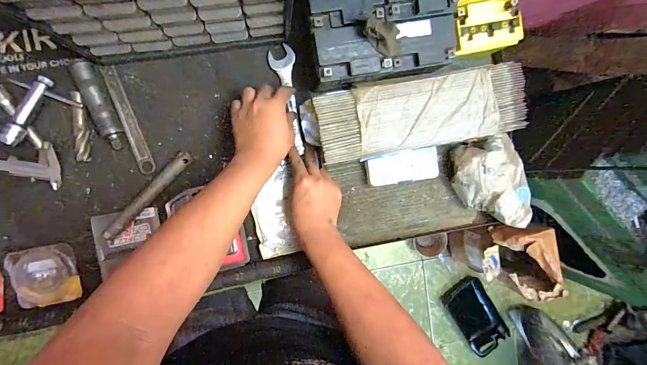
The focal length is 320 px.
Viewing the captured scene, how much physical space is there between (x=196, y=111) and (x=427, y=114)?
372 mm

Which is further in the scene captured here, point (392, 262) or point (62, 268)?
point (392, 262)

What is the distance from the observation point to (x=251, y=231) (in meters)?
0.551

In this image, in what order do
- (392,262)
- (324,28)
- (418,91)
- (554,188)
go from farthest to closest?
(392,262) > (554,188) > (418,91) > (324,28)

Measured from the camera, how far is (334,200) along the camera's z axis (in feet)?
1.664

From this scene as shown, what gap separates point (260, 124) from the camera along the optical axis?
449 millimetres

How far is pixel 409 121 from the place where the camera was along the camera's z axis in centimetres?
50.6

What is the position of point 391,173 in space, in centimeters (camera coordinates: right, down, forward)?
(11.9, -1.5, 56.6)

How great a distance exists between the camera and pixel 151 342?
0.976 feet

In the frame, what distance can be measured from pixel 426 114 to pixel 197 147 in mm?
374

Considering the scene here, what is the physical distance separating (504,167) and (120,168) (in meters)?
0.626

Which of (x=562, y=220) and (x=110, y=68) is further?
(x=562, y=220)

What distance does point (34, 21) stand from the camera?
14.06 inches

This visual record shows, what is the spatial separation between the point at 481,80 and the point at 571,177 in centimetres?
65.2

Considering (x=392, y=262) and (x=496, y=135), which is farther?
(x=392, y=262)

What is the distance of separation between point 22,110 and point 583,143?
4.152 ft

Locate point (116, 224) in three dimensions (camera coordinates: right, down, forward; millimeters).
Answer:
(-325, 66, 505)

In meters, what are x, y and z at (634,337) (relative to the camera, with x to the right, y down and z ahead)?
(1.305, 0.649, 1.364)

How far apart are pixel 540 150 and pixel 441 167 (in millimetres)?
656

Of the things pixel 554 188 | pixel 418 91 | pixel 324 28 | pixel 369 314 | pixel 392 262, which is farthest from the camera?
pixel 392 262

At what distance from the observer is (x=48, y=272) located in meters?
0.510

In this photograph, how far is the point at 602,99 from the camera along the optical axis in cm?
95.7

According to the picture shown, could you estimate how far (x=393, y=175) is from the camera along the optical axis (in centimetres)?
56.6
